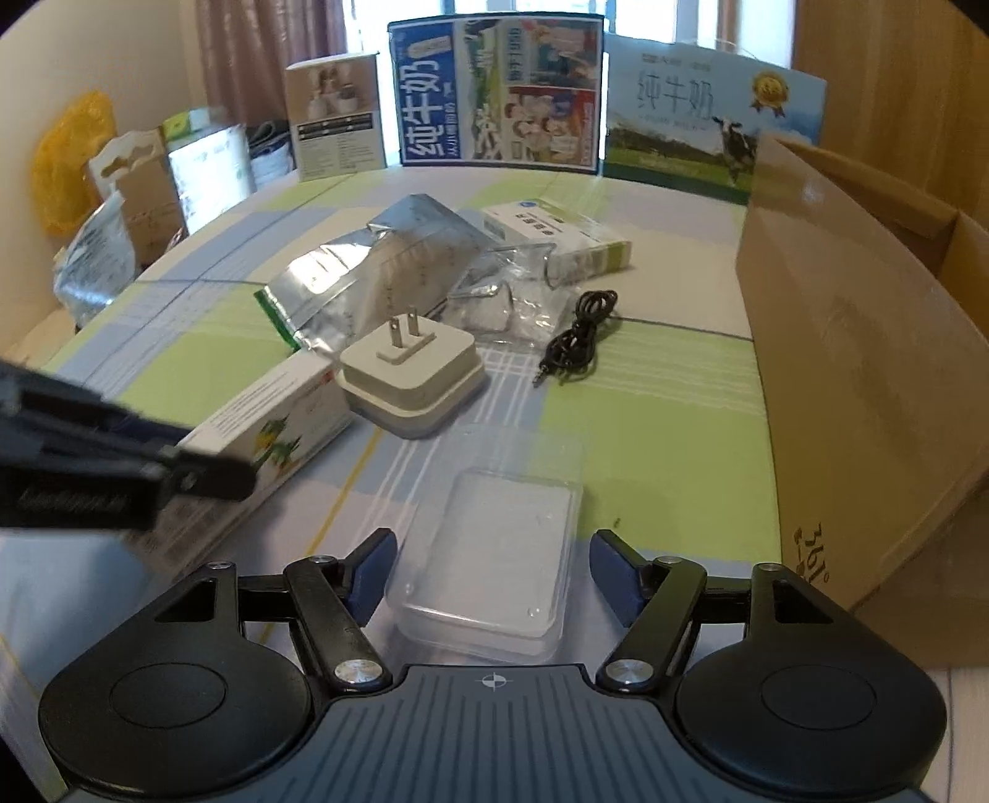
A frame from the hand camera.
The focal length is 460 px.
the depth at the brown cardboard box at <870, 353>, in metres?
I'd estimate 0.113 metres.
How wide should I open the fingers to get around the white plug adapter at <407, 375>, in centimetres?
The white plug adapter at <407, 375>: about 6.5 centimetres.
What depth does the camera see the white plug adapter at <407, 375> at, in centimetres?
Somewhere near 21.4 centimetres.
